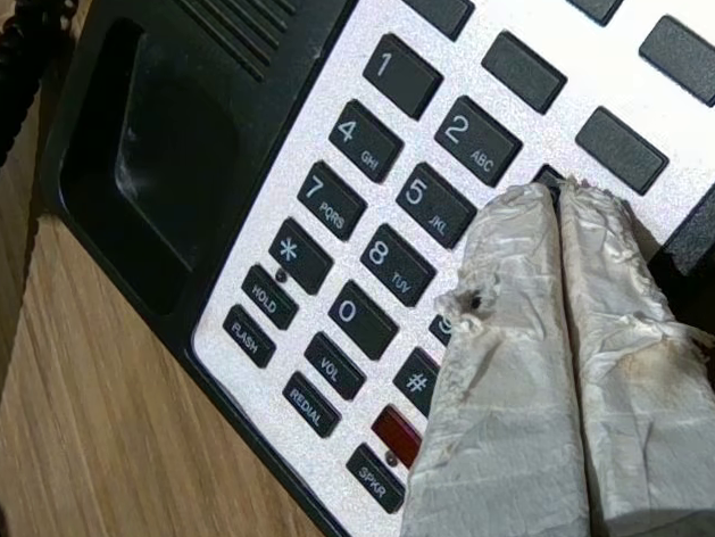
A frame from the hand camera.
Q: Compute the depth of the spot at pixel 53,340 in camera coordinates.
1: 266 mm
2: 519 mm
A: 1
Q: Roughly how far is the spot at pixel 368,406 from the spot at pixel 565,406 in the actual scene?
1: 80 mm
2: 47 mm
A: 1
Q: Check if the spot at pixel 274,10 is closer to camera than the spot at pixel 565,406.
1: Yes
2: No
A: 2
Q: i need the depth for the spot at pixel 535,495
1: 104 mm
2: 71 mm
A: 2
